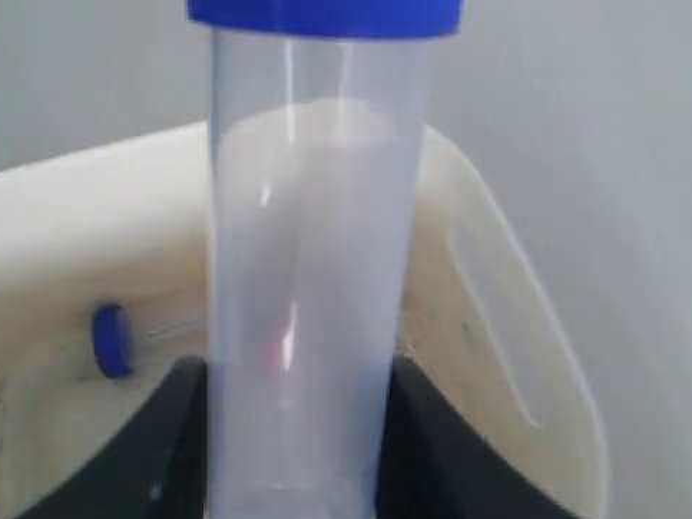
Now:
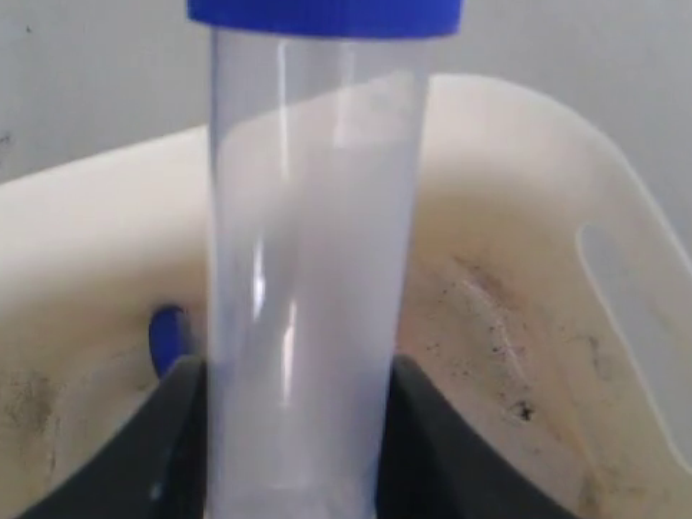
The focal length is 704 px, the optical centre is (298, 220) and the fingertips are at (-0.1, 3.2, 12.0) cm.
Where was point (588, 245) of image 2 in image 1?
[456, 242]
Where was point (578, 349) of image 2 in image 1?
[455, 334]
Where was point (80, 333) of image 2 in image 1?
[29, 328]
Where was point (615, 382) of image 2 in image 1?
[481, 357]
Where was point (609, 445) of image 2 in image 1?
[481, 415]
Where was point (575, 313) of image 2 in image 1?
[451, 303]
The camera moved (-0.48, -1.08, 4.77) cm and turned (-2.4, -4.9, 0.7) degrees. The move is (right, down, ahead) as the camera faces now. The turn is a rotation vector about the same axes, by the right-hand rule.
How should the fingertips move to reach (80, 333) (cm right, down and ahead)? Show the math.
Same point in image 1: (29, 328)
Lens distortion: small
Corrected for the turn = (29, 328) rotated by (2.4, 4.9, -0.7) degrees = (98, 298)
Parallax in y = 298 - 333 = -35 px
Pixels from centre = 298 - 220 = 78 px
Depth = (focal length × move down - pixels from centre × move ahead) / parallax = (704 × (-1.08) - 78 × 4.77) / (-35) = (-760.32 - 372.06) / (-35) = -1132.38 / (-35) = 32.4 cm
Right of the camera = (x - centre x) × depth / focal length = (80 - 298) × 32.4 / 704 = -10.0 cm
Down from the camera = (y - centre y) × depth / focal length = (333 - 220) × 32.4 / 704 = 5.2 cm
Offset = (right, down, depth) - fingertips = (-10.0, 5.2, 32.4) - (-0.1, 3.2, 12.0) = (-9.9, 2.0, 20.4) cm
Would the fingertips close on that exact spot? no
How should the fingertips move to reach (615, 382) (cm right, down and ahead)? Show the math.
Same point in image 1: (481, 357)
Lens distortion: small
Corrected for the turn = (481, 357) rotated by (2.4, 4.9, -0.7) degrees = (547, 327)
Parallax in x = 547 - 615 = -68 px
Pixels from centre = 547 - 298 = 249 px
Depth = (focal length × move right - pixels from centre × move ahead) / parallax = (704 × (-0.48) - 249 × 4.77) / (-68) = (-337.92 - 1187.73) / (-68) = -1525.65 / (-68) = 22.4 cm
Right of the camera ≈ 10.0 cm
Down from the camera ≈ 5.1 cm
Offset = (right, down, depth) - fingertips = (10.0, 5.1, 22.4) - (-0.1, 3.2, 12.0) = (10.1, 1.9, 10.4) cm
Would the fingertips close on that exact spot? no
